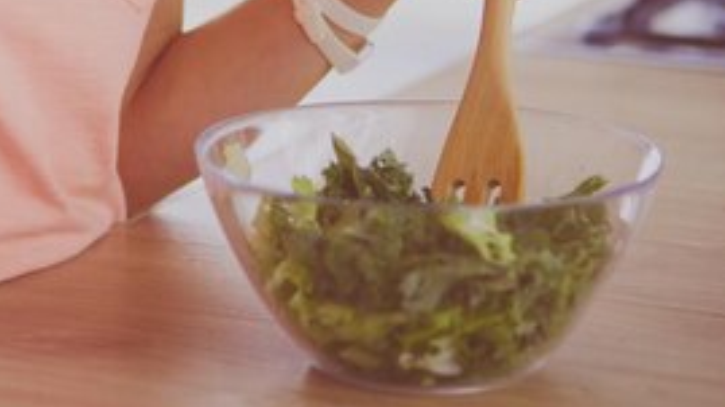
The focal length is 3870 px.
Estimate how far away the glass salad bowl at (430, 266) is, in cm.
160.2
